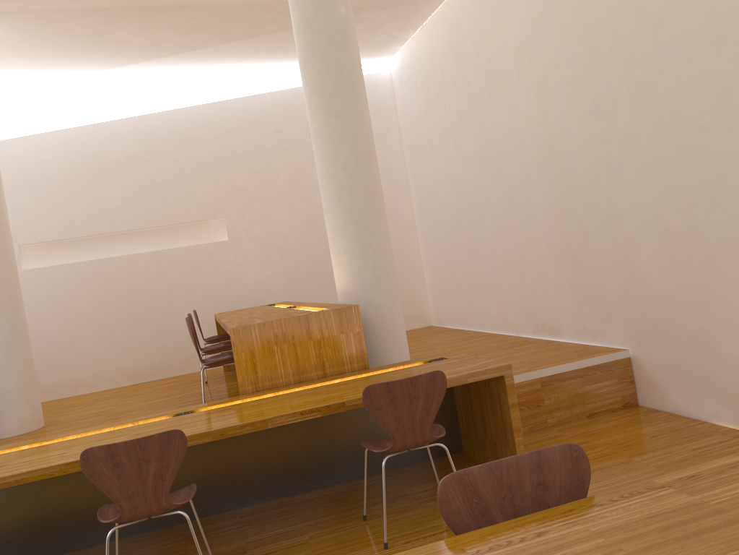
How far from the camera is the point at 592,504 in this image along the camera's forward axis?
4.52 feet

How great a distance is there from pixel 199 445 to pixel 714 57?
132 inches

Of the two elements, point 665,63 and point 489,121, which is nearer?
point 665,63

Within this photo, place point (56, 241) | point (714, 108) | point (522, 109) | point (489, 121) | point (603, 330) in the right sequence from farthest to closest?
point (56, 241)
point (489, 121)
point (522, 109)
point (603, 330)
point (714, 108)

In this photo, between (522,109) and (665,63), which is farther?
(522,109)

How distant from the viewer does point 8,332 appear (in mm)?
4895

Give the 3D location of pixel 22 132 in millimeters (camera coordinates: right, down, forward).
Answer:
(-3667, -1530, 6768)

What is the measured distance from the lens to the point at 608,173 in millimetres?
4161

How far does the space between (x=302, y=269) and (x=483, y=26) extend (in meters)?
3.33

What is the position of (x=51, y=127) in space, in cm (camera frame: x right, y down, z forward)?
(-340, -160, 684)

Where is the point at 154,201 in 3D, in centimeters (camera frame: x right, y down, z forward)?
(-234, -82, 698)

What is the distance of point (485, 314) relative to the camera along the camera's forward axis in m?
6.30

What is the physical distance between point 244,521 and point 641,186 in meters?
2.98

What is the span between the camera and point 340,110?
4.23 meters

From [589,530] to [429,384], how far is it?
154 cm

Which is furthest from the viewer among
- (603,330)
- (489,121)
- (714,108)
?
(489,121)

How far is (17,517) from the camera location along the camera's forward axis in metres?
3.23

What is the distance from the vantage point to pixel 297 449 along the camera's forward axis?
11.8 ft

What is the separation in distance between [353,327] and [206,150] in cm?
415

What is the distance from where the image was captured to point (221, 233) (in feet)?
24.2

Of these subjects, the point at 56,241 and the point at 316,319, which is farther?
the point at 56,241

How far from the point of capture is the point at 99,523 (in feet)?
10.9

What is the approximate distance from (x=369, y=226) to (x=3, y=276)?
114 inches
